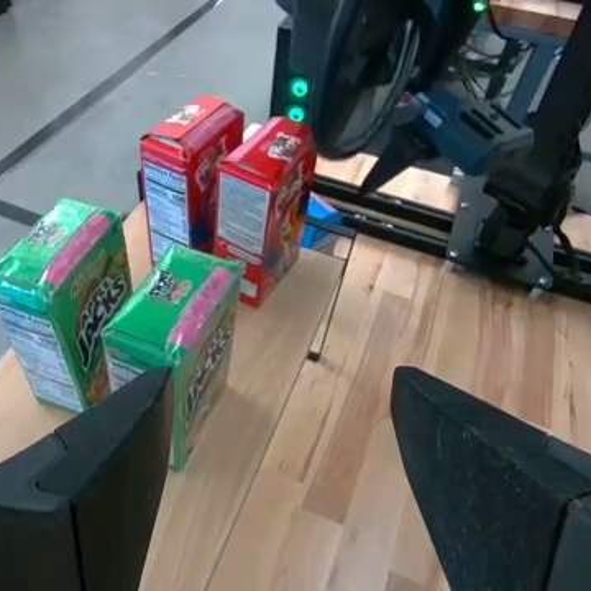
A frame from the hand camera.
> At what distance from the camera does the red box at (268, 169) appear, in cm?
33.4
> What is the longest measurement of the red box at (268, 169), in cm?
13.7
> how far away is the green cereal box at (58, 281) from the camera in this shot
I need it in cm.
26.7
